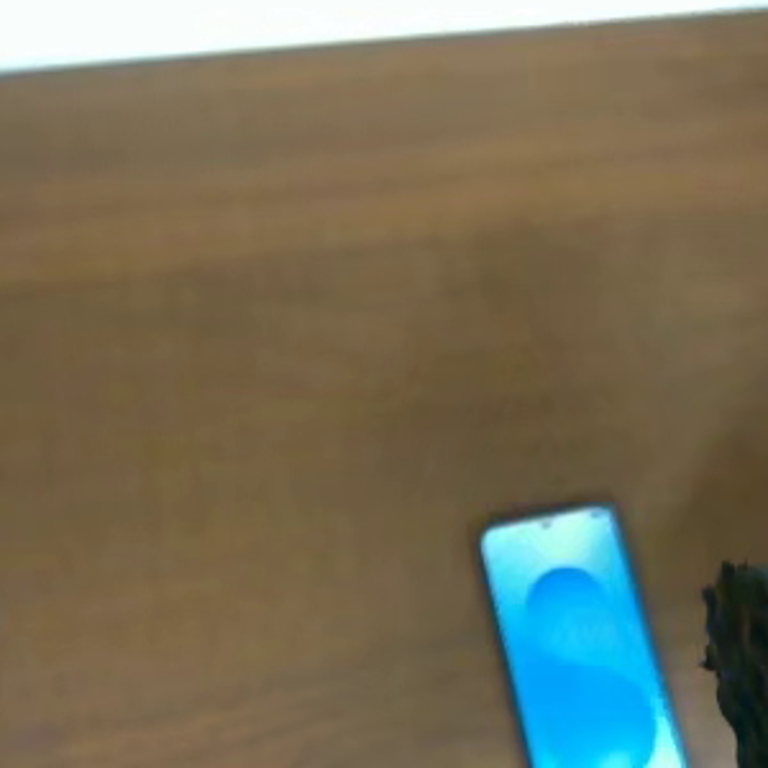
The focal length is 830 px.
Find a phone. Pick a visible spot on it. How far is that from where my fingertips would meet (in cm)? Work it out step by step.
Where the fingertips would meet: at (356, 602), depth ≈ 9.5 cm
Phone: at (582, 664), depth ≈ 41.8 cm
Ahead = object depth − fingertip depth = 41.8 − 9.5 = 32.3 cm
Right of the fingertips ≈ 11.1 cm
Down from the fingertips ≈ 14.6 cm
Straight-line distance = √(ahead² + right² + down²) = √(32.3² + 11.1² + 14.6²) = 37.1 cm
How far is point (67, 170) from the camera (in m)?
0.51
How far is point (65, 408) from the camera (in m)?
0.45
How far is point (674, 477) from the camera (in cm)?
46.2
